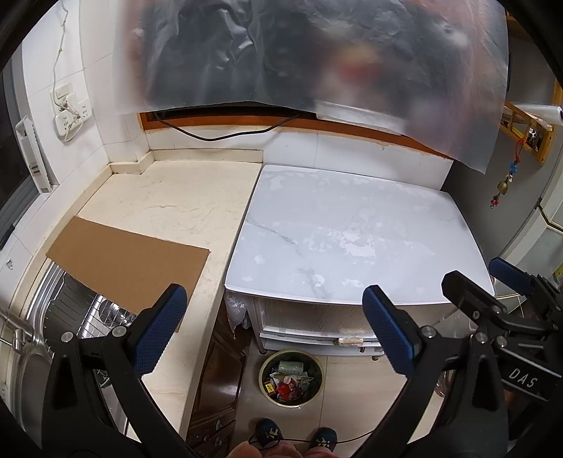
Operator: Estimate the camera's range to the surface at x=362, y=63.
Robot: 363mm
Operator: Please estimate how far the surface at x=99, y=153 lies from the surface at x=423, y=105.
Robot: 983mm
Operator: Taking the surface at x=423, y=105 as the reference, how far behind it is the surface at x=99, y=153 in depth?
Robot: 157mm
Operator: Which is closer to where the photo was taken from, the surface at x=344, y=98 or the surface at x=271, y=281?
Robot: the surface at x=271, y=281
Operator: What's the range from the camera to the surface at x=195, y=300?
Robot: 335mm
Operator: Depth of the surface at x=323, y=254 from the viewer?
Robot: 415mm
